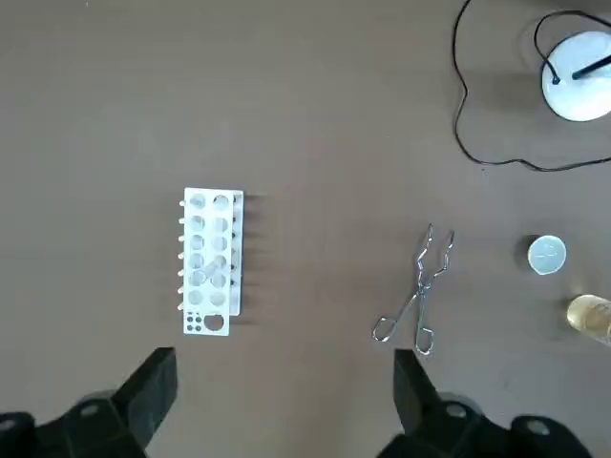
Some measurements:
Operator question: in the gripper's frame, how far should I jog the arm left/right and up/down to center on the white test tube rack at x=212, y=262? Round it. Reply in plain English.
Go 14 centimeters left and 4 centimeters down.
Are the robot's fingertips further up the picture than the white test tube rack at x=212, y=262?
No.
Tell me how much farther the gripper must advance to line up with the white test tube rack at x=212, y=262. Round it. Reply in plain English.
About 39 centimeters along the axis.
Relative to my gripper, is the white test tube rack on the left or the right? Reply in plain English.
Easy: left.
